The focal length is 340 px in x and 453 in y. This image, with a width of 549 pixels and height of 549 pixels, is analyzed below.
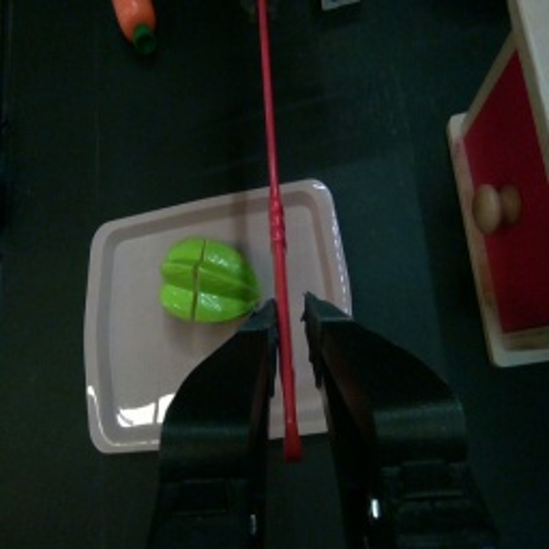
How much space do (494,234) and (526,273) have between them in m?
0.038

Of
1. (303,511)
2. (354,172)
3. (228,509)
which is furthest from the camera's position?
(354,172)

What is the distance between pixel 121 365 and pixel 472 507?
0.940 ft

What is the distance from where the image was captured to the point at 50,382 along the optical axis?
30.1 centimetres

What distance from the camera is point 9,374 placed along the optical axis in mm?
309

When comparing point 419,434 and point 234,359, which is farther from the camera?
point 234,359

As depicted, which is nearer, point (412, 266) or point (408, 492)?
point (408, 492)

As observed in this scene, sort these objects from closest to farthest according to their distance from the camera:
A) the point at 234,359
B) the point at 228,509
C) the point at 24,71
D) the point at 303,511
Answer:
the point at 228,509 < the point at 234,359 < the point at 303,511 < the point at 24,71

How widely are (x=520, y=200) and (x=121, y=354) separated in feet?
1.016

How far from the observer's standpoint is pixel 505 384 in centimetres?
24.4

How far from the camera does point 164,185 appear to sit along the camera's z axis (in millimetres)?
317

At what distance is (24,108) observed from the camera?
0.360 meters

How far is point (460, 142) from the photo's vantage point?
26.9cm

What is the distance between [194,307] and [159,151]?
138 mm

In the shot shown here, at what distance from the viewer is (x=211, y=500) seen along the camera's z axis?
0.224ft

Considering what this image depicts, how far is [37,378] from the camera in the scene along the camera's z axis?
304 mm

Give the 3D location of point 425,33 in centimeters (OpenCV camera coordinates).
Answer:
(13.6, -16.3, 30.2)

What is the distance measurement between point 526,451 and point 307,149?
0.240m

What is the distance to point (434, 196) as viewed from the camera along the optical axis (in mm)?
276

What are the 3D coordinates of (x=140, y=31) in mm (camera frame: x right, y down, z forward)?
(-135, -180, 331)

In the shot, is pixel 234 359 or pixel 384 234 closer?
pixel 234 359

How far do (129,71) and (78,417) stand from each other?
0.844ft

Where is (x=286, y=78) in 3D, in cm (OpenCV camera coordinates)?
(1.0, -13.7, 31.6)
